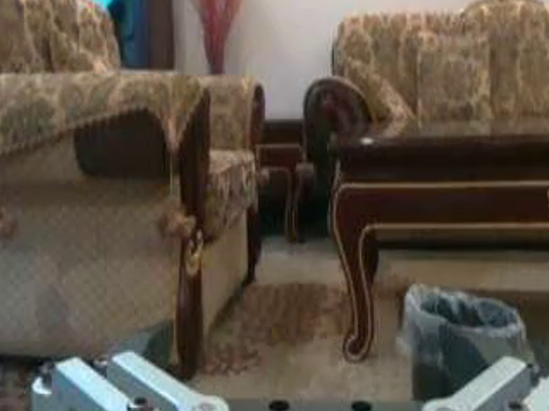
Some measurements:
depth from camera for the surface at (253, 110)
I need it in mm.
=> About 2334 mm.
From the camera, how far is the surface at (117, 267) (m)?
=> About 1.611 m.
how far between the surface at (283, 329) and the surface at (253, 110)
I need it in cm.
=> About 73.3 cm.
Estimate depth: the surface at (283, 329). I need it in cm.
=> About 195.7 cm.
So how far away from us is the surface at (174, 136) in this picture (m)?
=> About 1.434 m.
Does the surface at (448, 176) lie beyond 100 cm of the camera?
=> Yes.
